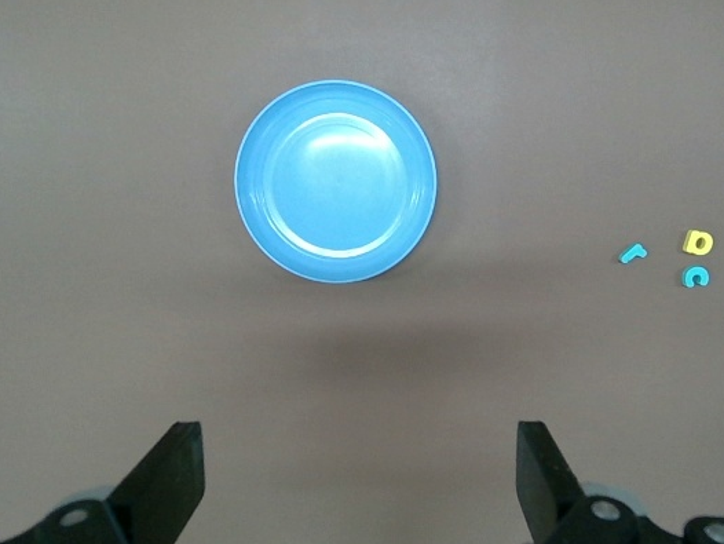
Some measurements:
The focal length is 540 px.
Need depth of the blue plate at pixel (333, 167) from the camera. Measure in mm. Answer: ~538 millimeters
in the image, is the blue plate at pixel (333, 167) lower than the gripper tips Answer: No
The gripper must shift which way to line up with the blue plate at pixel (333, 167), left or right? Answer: Left
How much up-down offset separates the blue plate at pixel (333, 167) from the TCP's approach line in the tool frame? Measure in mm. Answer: Up by 94 millimeters
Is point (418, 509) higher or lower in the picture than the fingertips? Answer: Lower
